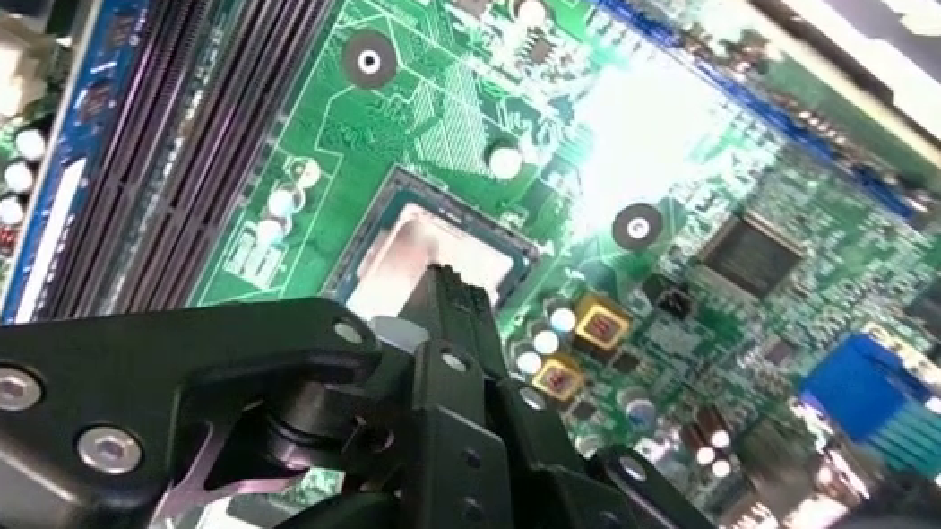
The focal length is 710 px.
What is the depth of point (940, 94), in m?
0.090
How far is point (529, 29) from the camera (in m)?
0.152
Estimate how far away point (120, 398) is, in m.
0.078
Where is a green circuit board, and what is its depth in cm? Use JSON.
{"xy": [608, 126], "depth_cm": 16.2}
